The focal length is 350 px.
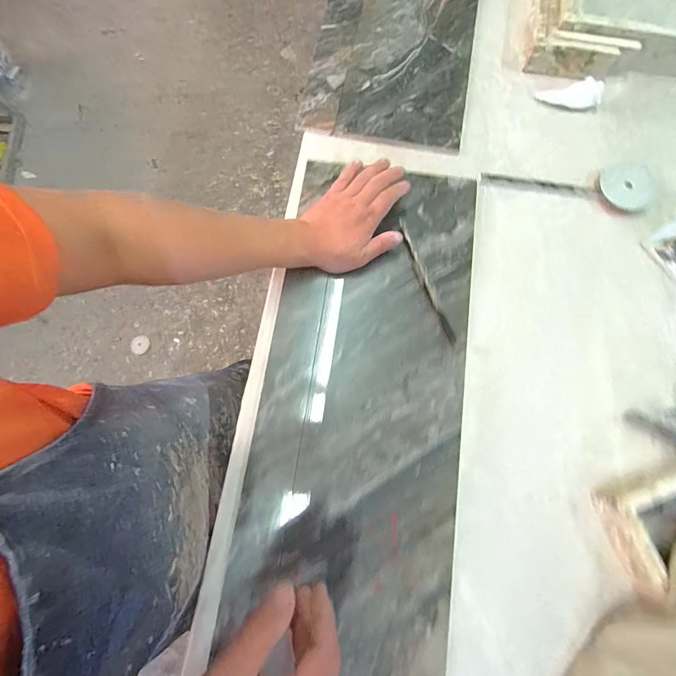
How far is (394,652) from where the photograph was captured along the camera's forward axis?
0.381 m

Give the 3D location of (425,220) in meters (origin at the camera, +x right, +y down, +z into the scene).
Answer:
(0.124, -0.167, 0.498)

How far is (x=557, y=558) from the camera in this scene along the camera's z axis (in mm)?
411

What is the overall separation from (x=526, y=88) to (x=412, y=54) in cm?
19.2

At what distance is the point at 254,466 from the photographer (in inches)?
16.93

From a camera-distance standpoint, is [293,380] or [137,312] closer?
[293,380]

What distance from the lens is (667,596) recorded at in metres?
0.354

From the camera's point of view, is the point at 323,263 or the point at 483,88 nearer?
the point at 323,263

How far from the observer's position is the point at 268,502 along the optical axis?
0.418 meters

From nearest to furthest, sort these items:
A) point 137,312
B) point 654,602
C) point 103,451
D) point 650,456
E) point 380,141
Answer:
1. point 103,451
2. point 654,602
3. point 650,456
4. point 380,141
5. point 137,312

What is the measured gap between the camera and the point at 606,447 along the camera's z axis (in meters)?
0.435

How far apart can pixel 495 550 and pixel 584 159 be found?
565mm

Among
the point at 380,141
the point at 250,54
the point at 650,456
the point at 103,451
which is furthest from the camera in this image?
the point at 250,54

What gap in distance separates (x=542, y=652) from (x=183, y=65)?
97.17 inches

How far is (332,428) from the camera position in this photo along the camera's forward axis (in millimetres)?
435

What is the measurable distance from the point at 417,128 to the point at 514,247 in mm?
238

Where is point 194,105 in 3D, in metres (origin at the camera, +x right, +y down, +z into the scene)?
(-0.689, -1.116, 1.679)

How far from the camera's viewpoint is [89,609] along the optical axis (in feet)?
0.652

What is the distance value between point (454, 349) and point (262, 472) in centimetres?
28.7

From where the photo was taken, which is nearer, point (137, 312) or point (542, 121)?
point (542, 121)

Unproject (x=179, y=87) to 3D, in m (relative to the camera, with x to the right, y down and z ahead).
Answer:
(-0.752, -1.189, 1.660)

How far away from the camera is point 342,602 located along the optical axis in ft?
1.267

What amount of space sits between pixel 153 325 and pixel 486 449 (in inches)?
53.51
